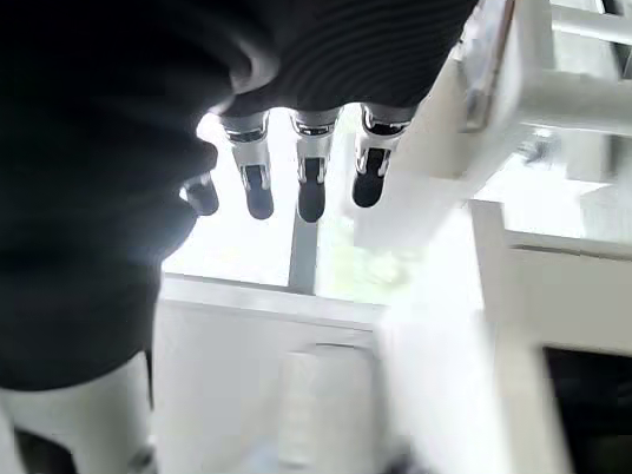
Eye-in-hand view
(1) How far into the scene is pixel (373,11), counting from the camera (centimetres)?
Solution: Roughly 6.5 cm.
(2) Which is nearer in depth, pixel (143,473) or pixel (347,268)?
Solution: Should be pixel (143,473).
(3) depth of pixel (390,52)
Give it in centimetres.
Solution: About 7.6 cm from the camera.
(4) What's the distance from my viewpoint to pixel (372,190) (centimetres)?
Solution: Looks like 16.6 cm.
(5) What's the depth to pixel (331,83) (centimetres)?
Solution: The depth is 8.3 cm.
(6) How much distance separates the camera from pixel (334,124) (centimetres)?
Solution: It's 13.6 cm away.
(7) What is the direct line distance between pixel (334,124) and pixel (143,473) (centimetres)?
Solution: It's about 11.8 cm.
